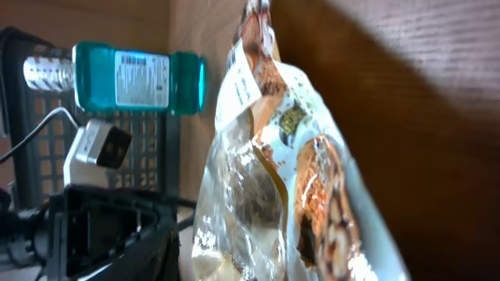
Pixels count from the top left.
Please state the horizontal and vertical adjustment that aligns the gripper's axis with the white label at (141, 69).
left by 4.5 in; up by 1.1 in
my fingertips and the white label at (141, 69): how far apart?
9.3 in
